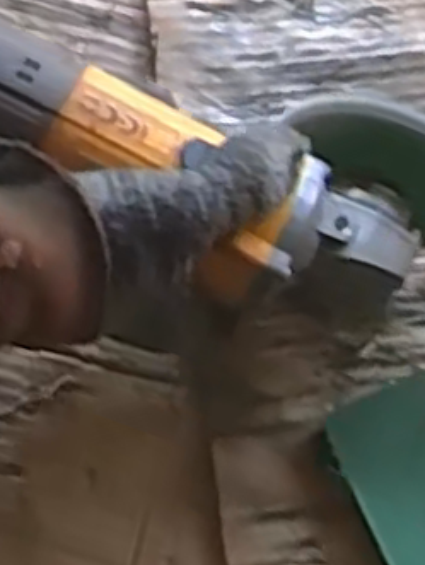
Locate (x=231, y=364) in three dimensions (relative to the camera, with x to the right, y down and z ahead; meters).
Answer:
(0.009, 0.039, 0.516)

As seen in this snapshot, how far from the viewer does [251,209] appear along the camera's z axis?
41.1 cm

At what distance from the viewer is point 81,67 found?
434 millimetres

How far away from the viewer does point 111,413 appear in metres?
0.509

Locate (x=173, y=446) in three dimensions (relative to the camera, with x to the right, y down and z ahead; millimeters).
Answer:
(-19, 77, 507)

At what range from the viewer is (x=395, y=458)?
48.5cm

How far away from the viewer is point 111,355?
0.515m

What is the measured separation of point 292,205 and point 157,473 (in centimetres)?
15.1

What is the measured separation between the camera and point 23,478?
0.495 m

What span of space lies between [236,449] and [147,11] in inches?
9.06

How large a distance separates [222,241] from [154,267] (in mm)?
33

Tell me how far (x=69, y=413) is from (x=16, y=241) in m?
0.147

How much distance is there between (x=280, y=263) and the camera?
0.429 metres

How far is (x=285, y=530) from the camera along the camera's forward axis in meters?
0.494

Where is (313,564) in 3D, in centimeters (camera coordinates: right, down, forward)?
(4.5, 12.7, 49.0)

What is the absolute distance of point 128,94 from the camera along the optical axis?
17.38 inches
